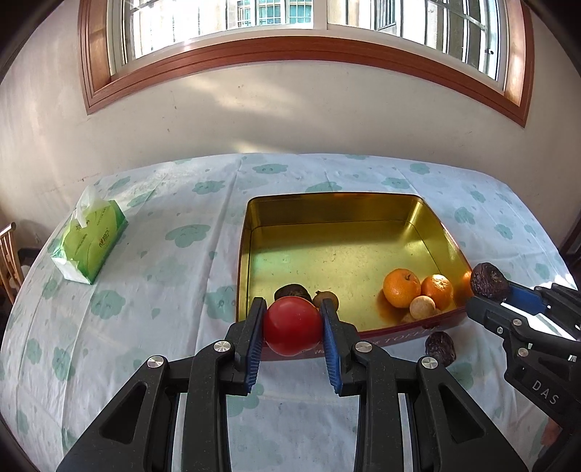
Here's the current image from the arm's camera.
Which one is closer to the lens, the point at (185,196) or the point at (153,260), in this image? Answer: the point at (153,260)
Is the point at (203,254) more than 7.8 inches from where the picture was taken? Answer: yes
please estimate depth for the point at (434,255)
Use inches. Answer: 9.9 inches
checking depth order, the point at (332,336) or the point at (282,394) nearer the camera? Answer: the point at (332,336)
What's the z-distance of the point at (349,290) from the camera, in inches? Answer: 9.0 inches
How much distance lies between the point at (349,290) and the point at (185,196), point to point, in inches? Answer: 12.5 inches
